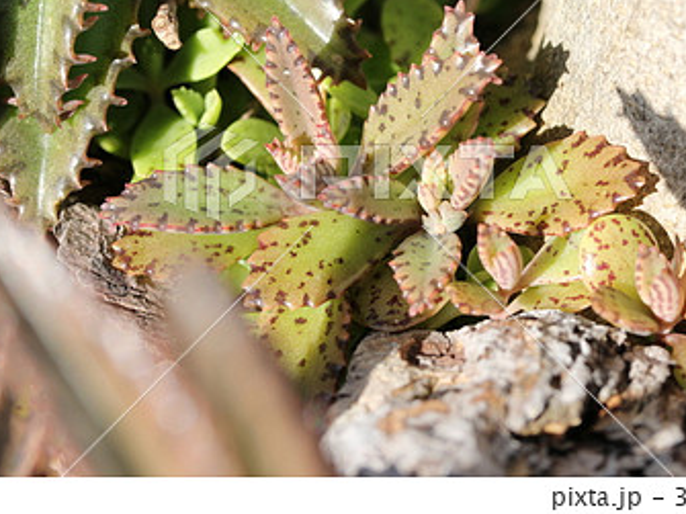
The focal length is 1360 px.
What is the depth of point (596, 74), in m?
0.307
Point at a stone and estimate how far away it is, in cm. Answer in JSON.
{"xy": [510, 402], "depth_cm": 26.3}
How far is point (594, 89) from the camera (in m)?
0.309
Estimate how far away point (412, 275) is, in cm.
28.9
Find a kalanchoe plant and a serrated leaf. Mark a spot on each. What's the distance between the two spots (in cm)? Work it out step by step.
Kalanchoe plant: pixel (377, 201), depth ~ 29.9 cm
Serrated leaf: pixel (199, 201), depth ~ 30.8 cm
Gap in the image plane ~ 4.0 cm
Depth gap = 30.8 - 29.9 = 0.9 cm
Distance = sqrt(gap in the image plane**2 + depth gap**2) = sqrt(4.0**2 + 0.9**2) = 4.1 cm
